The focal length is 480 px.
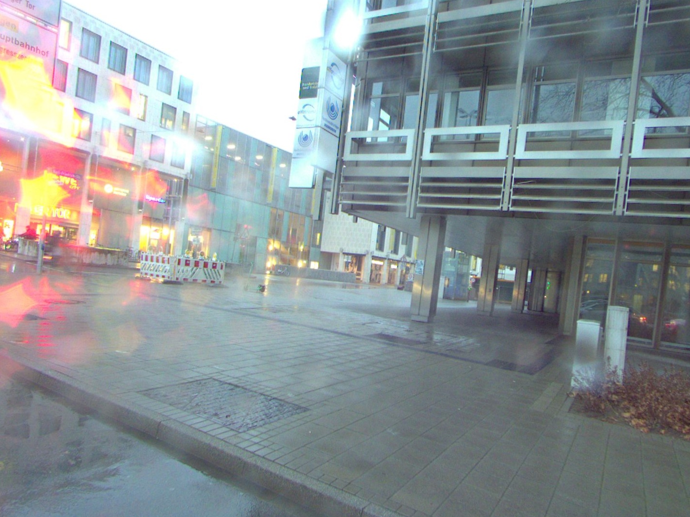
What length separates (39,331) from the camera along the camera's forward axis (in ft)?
24.0

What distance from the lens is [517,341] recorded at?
11930 millimetres

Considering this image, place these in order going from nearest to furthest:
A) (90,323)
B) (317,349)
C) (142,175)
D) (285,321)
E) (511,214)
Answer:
(317,349), (90,323), (285,321), (511,214), (142,175)

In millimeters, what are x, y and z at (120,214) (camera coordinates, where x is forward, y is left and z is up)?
(52302, 23960, 4502)

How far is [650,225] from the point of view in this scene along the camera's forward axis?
11.0m

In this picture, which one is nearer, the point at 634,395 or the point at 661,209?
the point at 634,395

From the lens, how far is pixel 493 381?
7.01m

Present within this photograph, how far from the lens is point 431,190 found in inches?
542

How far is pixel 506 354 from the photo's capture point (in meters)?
9.73

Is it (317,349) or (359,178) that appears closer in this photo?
(317,349)

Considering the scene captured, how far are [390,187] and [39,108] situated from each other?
886 centimetres

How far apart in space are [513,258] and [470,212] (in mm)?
17417

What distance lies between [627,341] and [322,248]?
242 ft

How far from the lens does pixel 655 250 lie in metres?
13.6

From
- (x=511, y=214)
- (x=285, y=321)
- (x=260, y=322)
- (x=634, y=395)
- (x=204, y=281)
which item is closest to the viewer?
(x=634, y=395)

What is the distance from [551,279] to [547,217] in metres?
23.6

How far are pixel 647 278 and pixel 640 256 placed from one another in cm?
395

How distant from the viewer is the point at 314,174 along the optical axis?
54.8 feet

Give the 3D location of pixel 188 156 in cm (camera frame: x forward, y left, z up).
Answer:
(5459, 1743, 1092)

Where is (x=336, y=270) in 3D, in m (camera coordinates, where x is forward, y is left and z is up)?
(69.98, 1.13, -1.73)

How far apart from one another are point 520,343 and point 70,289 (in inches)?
476

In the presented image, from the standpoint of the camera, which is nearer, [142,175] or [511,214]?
[511,214]

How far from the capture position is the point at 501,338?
39.6ft
